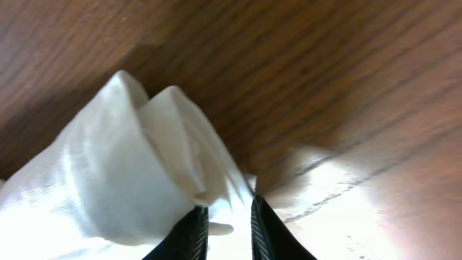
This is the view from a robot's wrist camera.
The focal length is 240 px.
[request] In the tool frame, what's the up-or-down component of the offset to the white fabric at pixel x=135, y=163 from the tool axis? Use cm.
[reply] 3.1 centimetres up
[request] How far should the hand move laterally to line up with the white fabric at pixel x=135, y=163? Use cm.
[reply] 2.9 centimetres to the left
